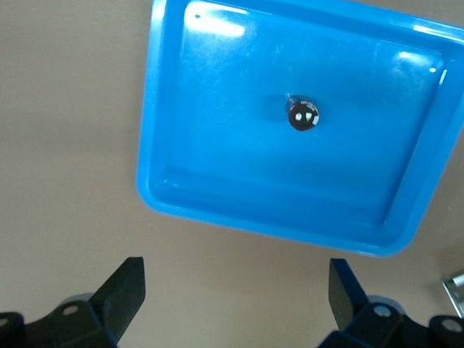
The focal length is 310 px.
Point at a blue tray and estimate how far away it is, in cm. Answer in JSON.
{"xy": [242, 45], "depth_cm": 33.3}
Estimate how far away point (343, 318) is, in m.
0.123
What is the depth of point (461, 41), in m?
0.296
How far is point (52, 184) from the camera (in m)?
0.394
